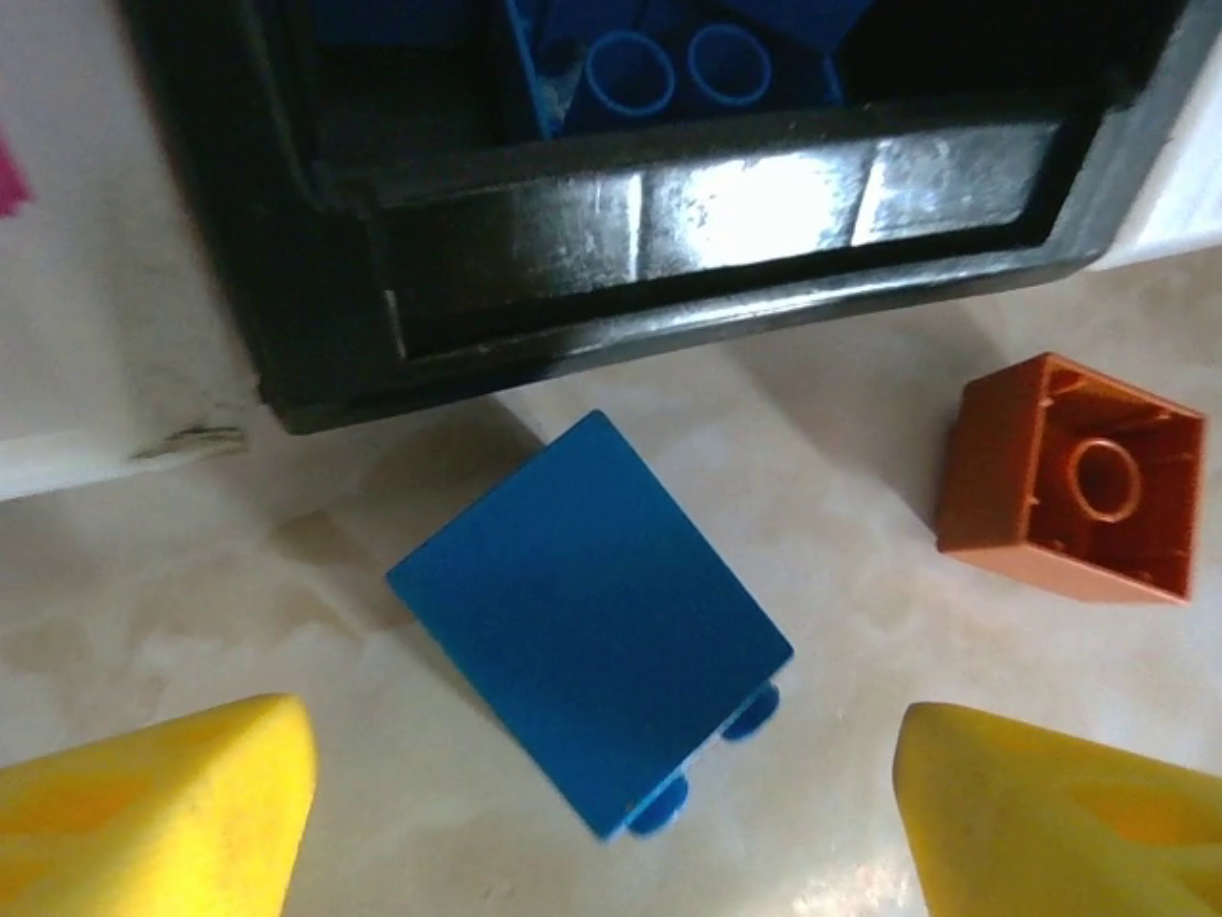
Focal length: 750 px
the loose blue lego at 590,619, width 0.031 meters.
Distance of the loose blue lego at 590,619 relative to the loose orange-brown lego at 1072,480? 0.081 meters.
